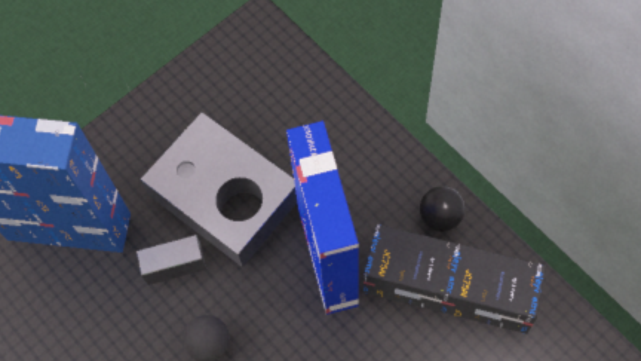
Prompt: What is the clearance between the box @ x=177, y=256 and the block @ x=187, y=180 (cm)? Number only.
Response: 0.8

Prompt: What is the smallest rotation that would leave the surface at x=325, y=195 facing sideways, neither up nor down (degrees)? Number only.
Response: 90

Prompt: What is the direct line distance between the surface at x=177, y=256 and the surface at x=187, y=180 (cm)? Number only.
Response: 7.3

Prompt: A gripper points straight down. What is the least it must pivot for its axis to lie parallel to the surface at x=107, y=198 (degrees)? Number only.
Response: 0

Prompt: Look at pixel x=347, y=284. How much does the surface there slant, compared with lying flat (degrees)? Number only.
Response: 90

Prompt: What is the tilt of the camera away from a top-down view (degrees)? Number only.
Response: 22

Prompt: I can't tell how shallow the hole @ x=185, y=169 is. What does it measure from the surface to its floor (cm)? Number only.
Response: 0.6

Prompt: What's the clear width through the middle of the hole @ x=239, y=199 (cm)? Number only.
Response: 4.5

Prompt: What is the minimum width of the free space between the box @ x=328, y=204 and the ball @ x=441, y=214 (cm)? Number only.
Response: 7.9

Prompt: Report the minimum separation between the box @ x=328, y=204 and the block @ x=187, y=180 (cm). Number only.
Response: 0.5

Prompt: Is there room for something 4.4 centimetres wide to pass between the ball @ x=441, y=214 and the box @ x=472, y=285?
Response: no

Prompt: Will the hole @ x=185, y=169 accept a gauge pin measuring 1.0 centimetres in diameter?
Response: yes

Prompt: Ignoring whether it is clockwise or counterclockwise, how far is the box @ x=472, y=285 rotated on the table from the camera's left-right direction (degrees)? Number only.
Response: 15

